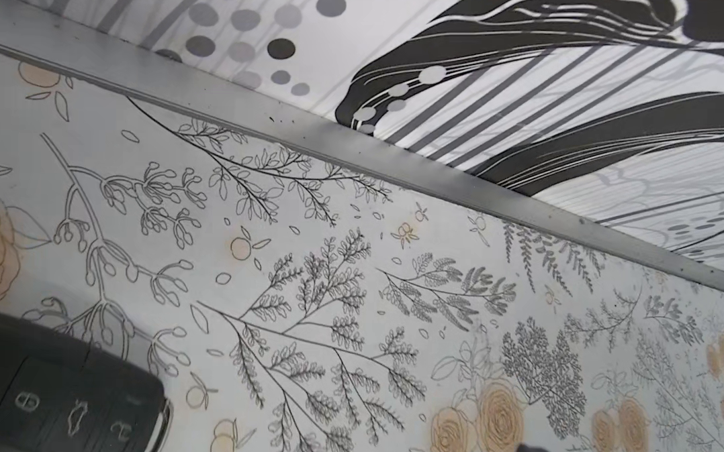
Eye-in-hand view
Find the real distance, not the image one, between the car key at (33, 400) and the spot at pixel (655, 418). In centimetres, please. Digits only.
43.5
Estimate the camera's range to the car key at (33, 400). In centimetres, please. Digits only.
11.5
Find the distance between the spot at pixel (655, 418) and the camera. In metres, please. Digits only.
0.401
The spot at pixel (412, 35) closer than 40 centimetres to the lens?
Yes.
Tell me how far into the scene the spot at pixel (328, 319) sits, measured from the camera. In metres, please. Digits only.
0.212
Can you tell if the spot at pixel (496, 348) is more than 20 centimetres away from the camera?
Yes.
